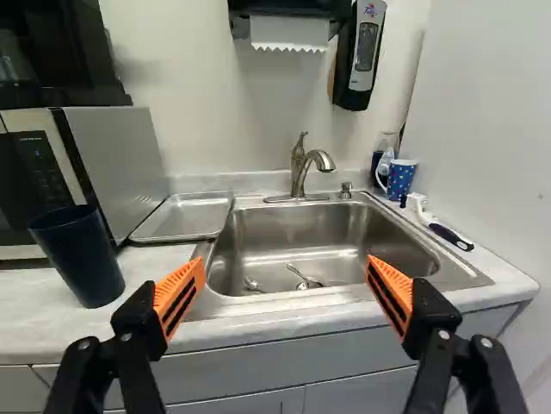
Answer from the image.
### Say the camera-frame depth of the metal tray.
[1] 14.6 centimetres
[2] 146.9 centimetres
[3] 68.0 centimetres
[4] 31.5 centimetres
3

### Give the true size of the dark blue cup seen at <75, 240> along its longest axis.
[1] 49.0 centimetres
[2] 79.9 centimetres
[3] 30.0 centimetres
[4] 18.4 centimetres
4

